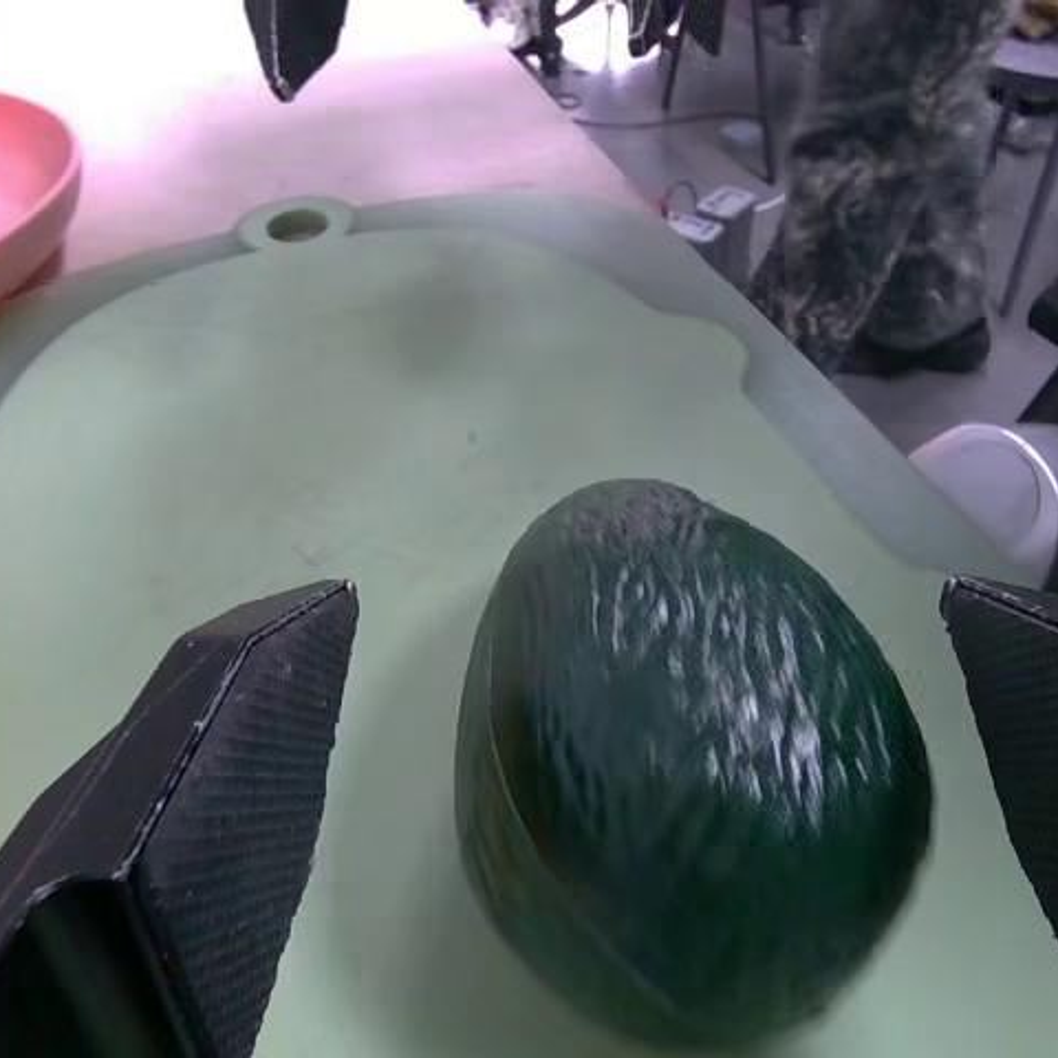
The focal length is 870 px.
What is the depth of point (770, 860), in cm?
8.2
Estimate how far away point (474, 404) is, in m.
0.207
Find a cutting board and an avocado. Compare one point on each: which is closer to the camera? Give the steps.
Cutting board: pixel (349, 397), depth ~ 21.0 cm
Avocado: pixel (693, 772), depth ~ 8.3 cm
Comparison: 8.3 < 21.0
Closer: avocado
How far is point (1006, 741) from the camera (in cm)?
8.9
